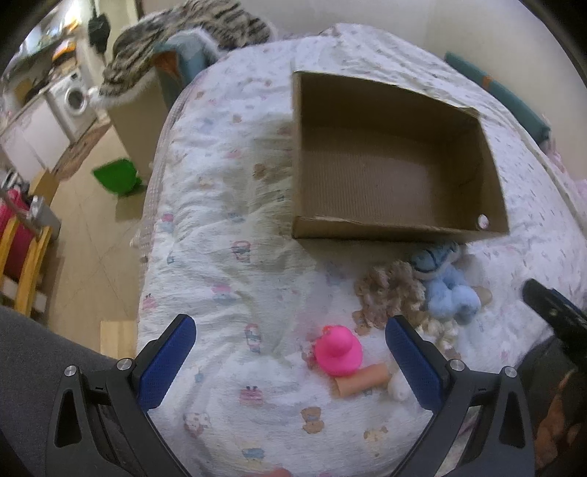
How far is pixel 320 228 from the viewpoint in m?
0.21

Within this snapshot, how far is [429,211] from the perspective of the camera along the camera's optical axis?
0.29m

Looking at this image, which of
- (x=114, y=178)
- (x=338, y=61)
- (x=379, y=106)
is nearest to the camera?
(x=379, y=106)

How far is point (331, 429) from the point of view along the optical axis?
155 millimetres

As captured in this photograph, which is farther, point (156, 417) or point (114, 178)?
point (114, 178)

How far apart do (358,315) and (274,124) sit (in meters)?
0.35

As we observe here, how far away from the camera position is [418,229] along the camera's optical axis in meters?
0.19

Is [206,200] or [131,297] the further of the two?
[131,297]

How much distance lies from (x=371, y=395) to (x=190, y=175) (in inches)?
13.73

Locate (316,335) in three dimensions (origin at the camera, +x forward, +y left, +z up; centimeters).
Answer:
(21.3, -2.6, -8.6)

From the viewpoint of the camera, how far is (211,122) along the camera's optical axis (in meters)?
0.34

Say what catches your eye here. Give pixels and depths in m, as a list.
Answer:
- bed (220, 228): 0.261 m
- pink duck (339, 350): 0.179 m

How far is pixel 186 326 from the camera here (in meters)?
0.10

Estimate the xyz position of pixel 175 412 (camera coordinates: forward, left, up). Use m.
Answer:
(0.154, 0.110, -0.157)

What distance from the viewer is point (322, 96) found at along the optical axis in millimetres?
238

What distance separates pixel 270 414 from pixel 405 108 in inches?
15.49

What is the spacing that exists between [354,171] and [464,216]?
0.648 feet

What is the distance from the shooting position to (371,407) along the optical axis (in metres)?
0.17
